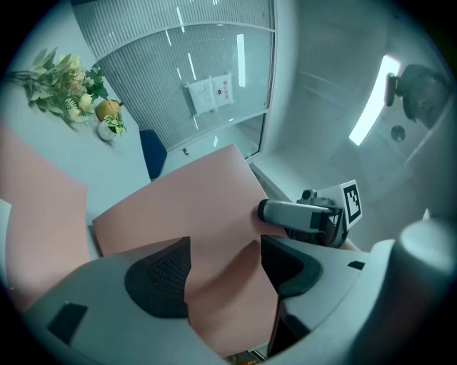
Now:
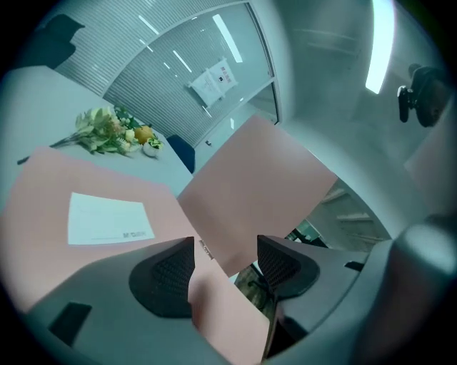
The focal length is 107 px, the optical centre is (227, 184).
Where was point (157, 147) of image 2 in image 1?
[114, 129]
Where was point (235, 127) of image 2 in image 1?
[217, 146]
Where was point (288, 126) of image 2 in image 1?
[265, 158]
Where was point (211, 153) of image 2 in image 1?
[185, 163]
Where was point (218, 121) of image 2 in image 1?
[202, 133]
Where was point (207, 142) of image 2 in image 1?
[184, 150]
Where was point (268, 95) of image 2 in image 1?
[256, 125]
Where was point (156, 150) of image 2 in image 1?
[112, 134]
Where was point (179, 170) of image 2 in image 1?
[135, 169]
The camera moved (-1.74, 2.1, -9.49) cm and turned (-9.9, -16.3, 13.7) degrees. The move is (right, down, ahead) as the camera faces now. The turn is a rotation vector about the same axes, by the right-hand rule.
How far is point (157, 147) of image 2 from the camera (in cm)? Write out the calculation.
Match in image 1: (114, 129)
Lens distortion: too large to triangulate
Depth ~ 35.9 cm
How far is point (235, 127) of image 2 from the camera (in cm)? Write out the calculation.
Match in image 1: (217, 146)
Lens distortion: small
Without the rotation = (217, 146) rotated by (9.9, 16.3, -13.7) degrees = (236, 124)
Shift in y = 124 - 127 = -3 px, too small to triangulate
Depth ~ 213.1 cm
